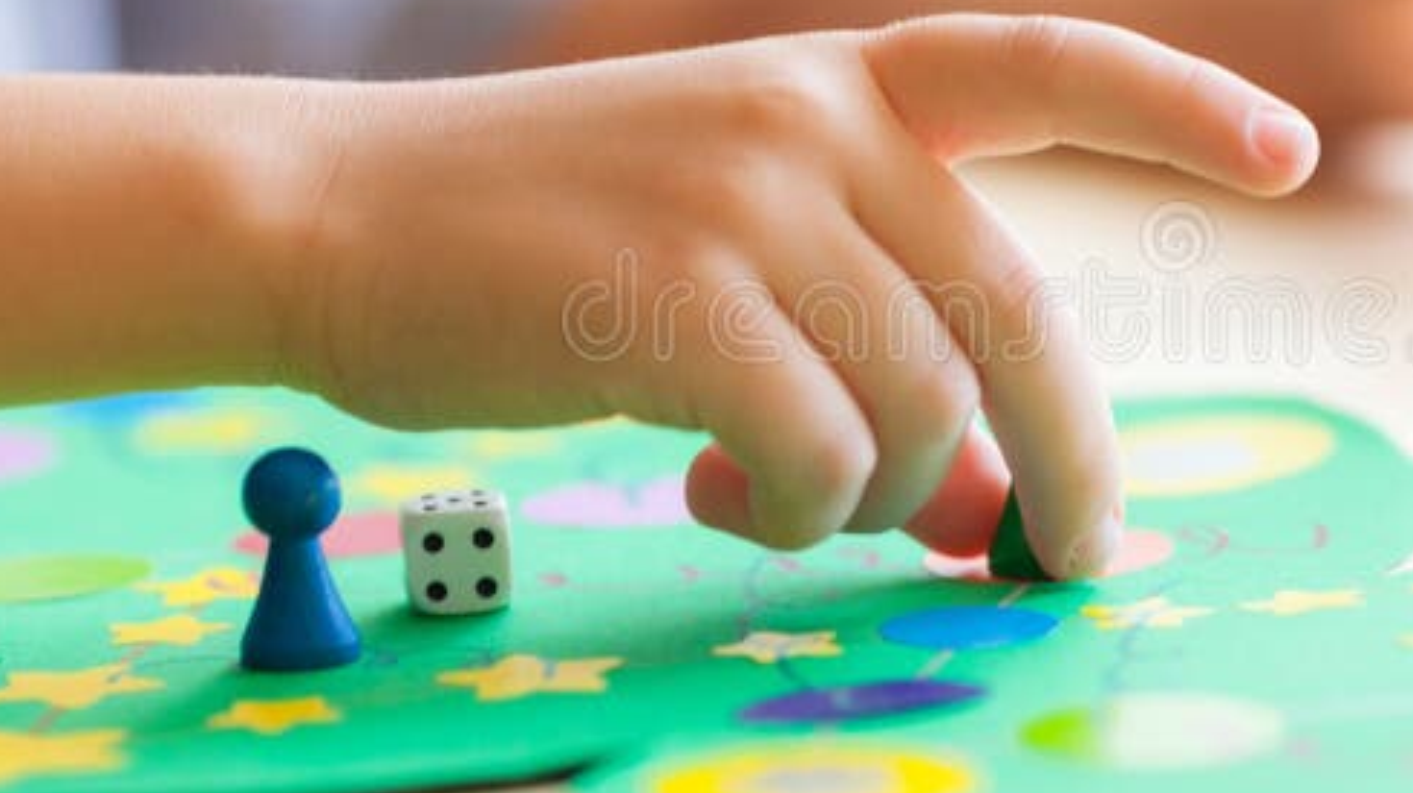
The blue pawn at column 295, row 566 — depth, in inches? 18.9 inches
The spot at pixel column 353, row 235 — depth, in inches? 19.2 inches
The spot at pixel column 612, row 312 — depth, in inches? 19.0 inches
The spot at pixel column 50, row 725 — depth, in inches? 18.0 inches
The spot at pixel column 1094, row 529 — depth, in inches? 19.4 inches
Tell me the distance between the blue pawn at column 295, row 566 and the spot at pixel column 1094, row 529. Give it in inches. 3.7 inches
